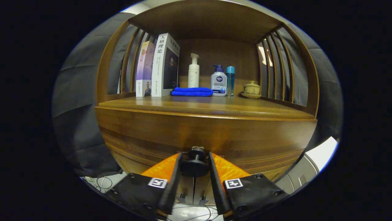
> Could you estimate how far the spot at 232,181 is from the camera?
around 6.2cm
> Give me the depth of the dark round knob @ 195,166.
around 11.1cm
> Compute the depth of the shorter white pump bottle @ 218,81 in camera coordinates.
around 33.4cm
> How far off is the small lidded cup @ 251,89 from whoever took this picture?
around 33.5cm
